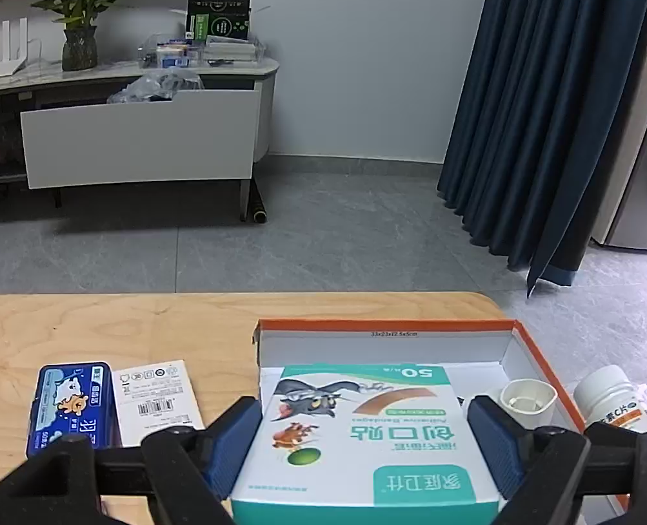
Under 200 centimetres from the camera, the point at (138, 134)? yes
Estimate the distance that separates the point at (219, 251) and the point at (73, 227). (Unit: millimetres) I get 476 millimetres.
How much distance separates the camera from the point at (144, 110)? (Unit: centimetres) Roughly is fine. 106 centimetres from the camera.
